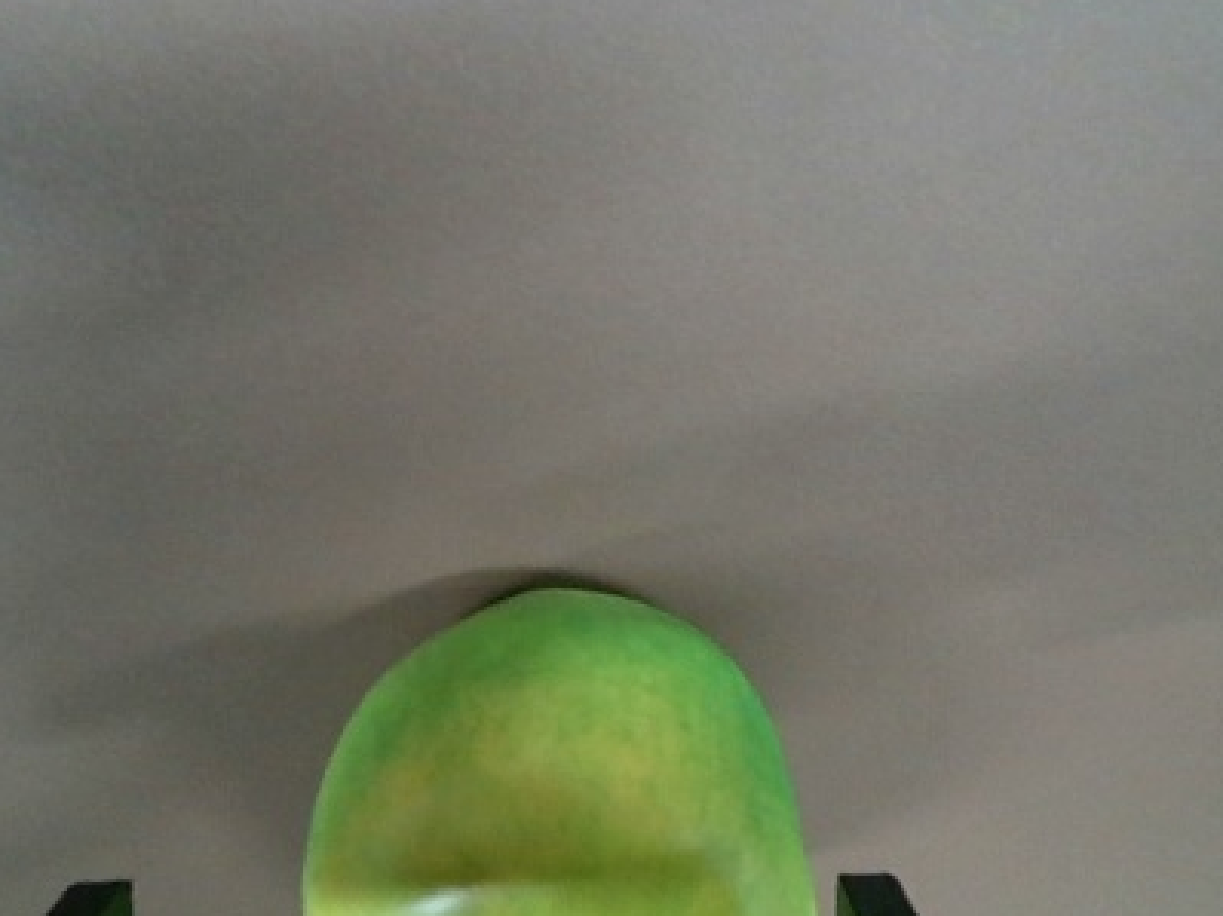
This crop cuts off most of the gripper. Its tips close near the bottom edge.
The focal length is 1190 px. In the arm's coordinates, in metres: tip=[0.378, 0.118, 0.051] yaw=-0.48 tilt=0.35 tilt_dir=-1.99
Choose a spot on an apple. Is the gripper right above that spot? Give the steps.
Apple: at (559, 905)
Going straight down, the gripper lands at: (486, 898)
Offset right in the image ≈ 0.009 m
Offset up in the image ≈ 0.006 m
Image right, in the arm's axes = (cos(yaw), sin(yaw)) = (cos(-0.48), sin(-0.48)) = (0.887, -0.462)
Image up, in the arm's axes = (-sin(yaw), cos(yaw)) = (0.462, 0.887)
Move = offset right * image right + offset up * image up = 0.009 * (0.887, -0.462) + 0.006 * (0.462, 0.887) = (0.011, 0.001) m
New position = tip + move = (0.378, 0.118) + (0.011, 0.001) = (0.389, 0.119) m
Distance to move = sqrt(0.011^2 + 0.001^2) = 0.011 m
Lined up (within 0.02 m)? 0.011 < 0.02, so yes
